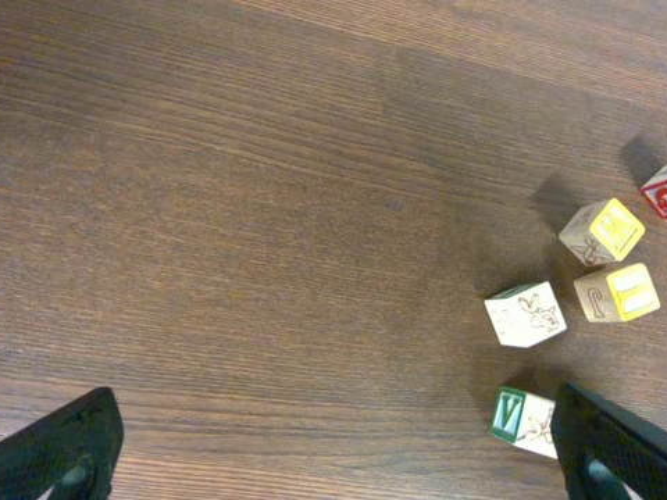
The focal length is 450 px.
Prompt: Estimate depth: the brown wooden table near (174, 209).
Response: around 26.8 centimetres

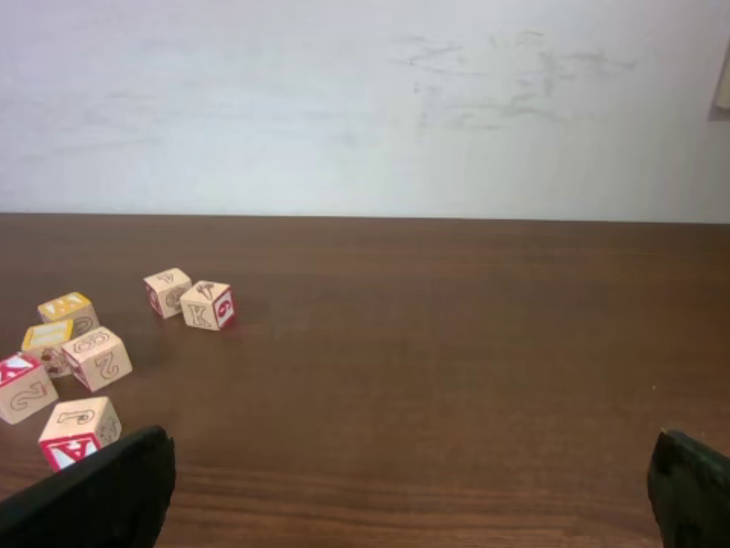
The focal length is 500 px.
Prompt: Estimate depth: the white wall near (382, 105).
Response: around 55.8 centimetres

